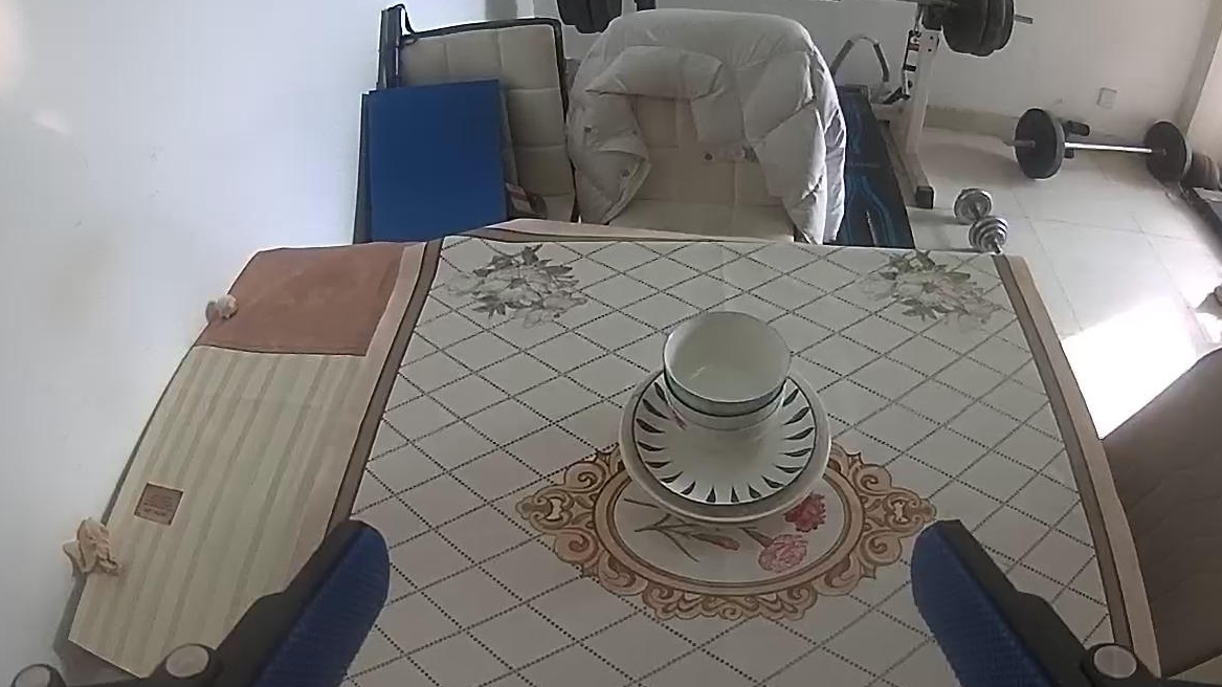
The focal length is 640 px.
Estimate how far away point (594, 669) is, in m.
0.503
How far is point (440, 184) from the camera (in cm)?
127.6
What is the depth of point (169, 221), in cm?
71.7
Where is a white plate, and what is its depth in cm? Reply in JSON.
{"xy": [696, 473], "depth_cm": 60.6}
